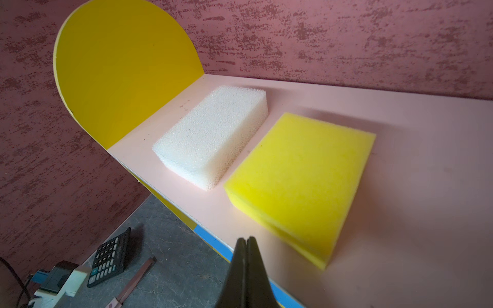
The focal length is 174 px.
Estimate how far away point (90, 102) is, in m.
0.207
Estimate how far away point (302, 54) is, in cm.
31.1
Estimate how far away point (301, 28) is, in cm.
28.4
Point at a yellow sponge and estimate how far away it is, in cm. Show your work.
Position in the image: (301, 175)
Endpoints: (244, 161), (351, 203)
Size in the image = √((351 − 244)² + (203 − 161)²) = 115 px
True size ≈ 7.0 cm
Depth = focal length × true size ÷ size in the image = 174 × 7.0 ÷ 115 = 10.6 cm
